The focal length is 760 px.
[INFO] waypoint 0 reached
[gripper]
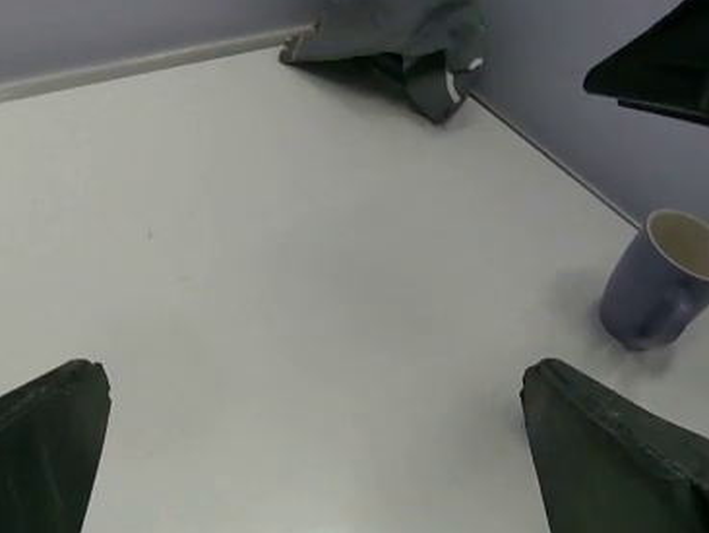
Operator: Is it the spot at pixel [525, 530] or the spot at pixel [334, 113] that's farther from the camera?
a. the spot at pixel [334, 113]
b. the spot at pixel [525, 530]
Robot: a.
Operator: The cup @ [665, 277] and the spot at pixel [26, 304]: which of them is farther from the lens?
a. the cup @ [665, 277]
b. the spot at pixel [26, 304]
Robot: a.
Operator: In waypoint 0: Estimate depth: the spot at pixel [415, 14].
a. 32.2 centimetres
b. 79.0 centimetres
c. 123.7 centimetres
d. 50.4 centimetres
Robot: b.
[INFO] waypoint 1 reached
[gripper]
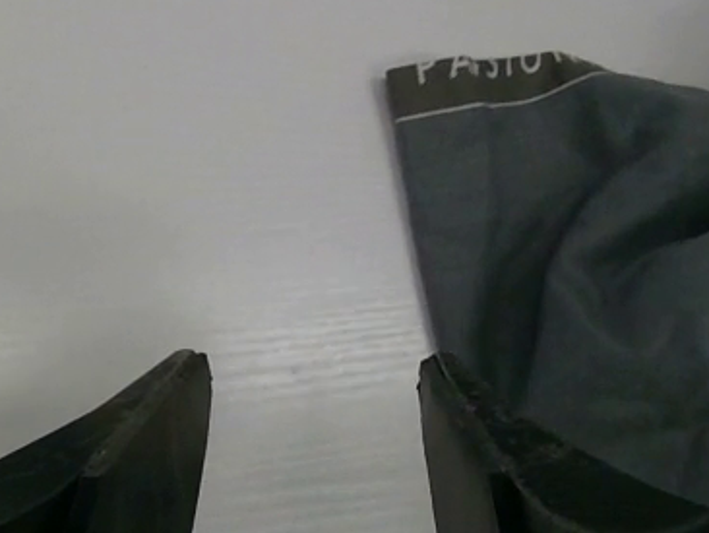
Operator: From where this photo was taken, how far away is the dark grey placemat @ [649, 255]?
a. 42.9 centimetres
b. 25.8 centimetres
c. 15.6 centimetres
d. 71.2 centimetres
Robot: b.
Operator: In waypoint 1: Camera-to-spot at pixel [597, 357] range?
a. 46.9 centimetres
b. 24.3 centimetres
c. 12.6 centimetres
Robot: b.
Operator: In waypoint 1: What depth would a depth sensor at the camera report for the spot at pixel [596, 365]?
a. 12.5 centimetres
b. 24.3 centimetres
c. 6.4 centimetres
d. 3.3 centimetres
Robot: b.
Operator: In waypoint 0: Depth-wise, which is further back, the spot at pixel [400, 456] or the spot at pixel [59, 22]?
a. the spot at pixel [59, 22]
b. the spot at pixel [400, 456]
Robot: a.
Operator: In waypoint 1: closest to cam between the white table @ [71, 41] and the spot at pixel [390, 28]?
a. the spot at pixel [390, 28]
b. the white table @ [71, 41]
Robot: b.
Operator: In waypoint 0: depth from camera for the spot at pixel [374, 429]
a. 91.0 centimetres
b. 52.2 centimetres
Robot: b.
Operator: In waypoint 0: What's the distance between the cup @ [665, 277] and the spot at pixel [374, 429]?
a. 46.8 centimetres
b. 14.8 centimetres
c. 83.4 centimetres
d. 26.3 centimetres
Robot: d.
